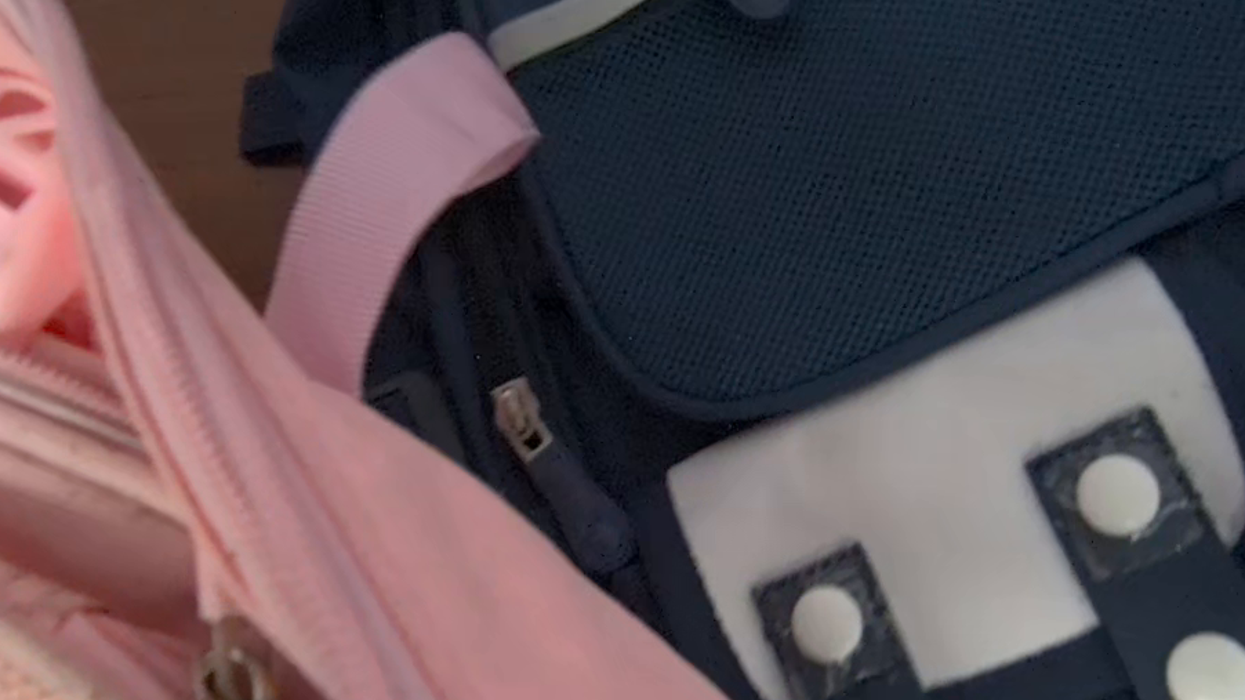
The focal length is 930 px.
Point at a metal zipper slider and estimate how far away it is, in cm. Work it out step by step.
Pixel: (588, 515)
Endpoints: (509, 381), (618, 570)
Span in the image = sqrt((618 - 509)**2 + (570 - 381)**2) = 218 px
Real span ~ 4.9 cm
Distance from the camera = focal length * real span / span in the image = 930 * 4.9 / 218 = 20.9 cm
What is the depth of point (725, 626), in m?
0.197
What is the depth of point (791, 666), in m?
0.190
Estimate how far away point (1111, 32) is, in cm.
20.4
